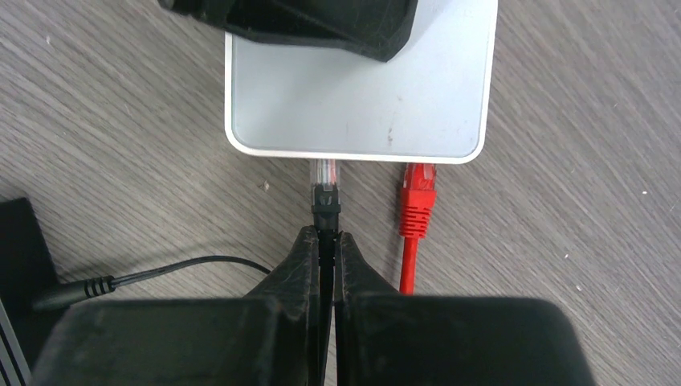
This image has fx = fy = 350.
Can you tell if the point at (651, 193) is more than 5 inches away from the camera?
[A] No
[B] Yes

[B]

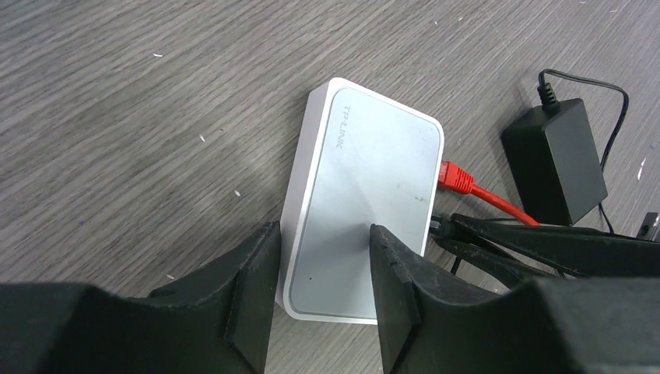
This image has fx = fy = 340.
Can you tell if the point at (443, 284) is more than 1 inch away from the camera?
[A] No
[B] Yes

[B]

